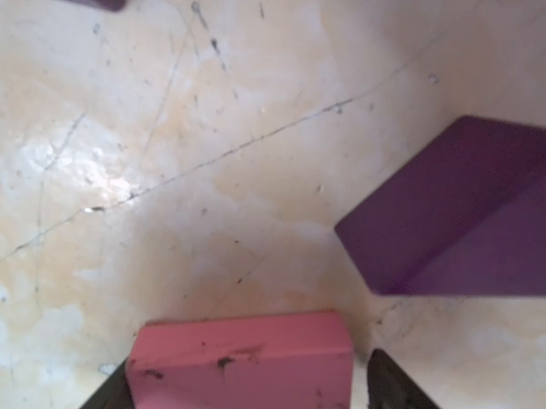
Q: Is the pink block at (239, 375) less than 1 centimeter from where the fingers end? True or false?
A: false
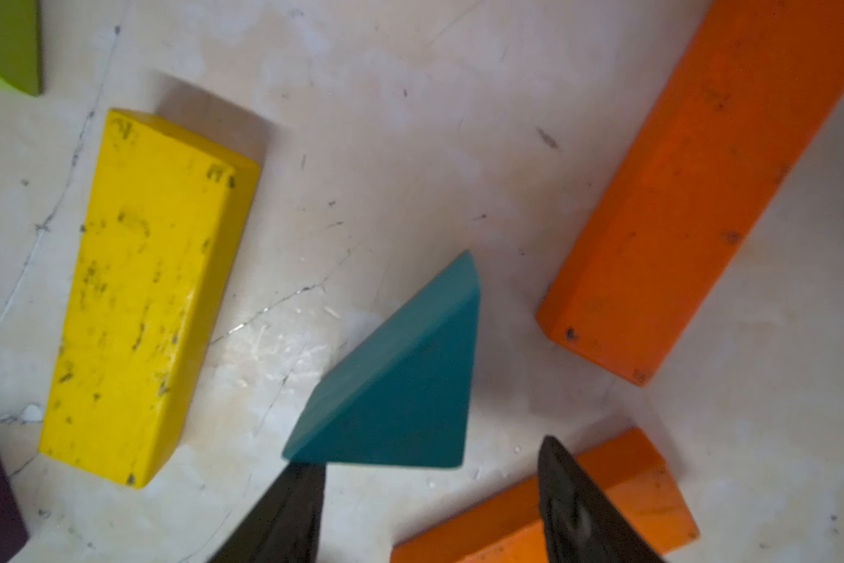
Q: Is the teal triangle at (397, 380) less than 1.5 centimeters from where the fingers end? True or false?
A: false
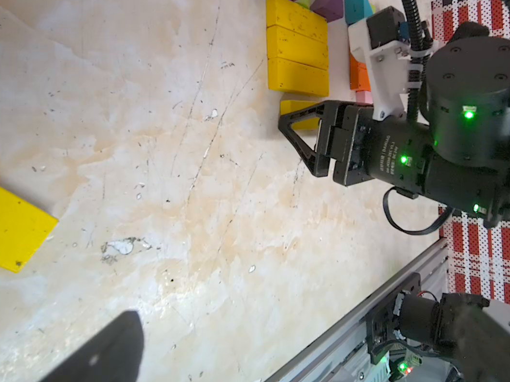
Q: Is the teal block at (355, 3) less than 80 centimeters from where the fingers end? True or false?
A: true
